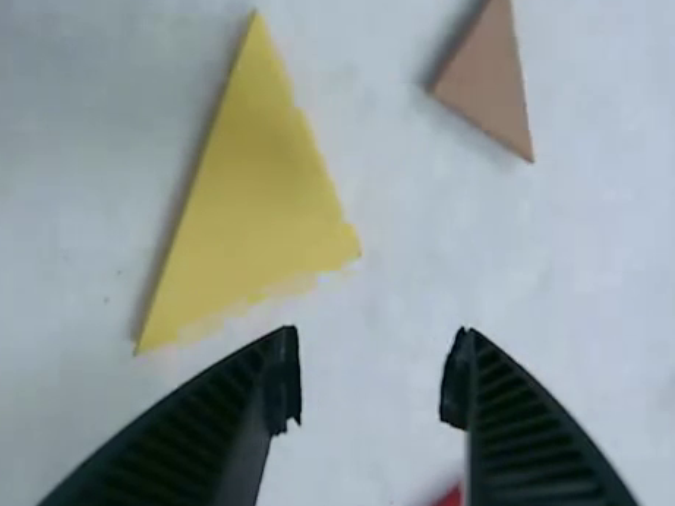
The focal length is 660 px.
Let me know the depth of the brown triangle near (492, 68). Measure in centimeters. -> That's 16.0 cm.
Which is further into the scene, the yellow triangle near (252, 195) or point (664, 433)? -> The farther one is point (664, 433).
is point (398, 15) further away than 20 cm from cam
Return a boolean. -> false
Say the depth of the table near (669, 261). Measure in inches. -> 7.1 in from the camera.
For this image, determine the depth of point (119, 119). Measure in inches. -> Roughly 6.5 in from the viewpoint.
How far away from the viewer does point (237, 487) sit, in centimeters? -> About 9.8 cm from the camera.
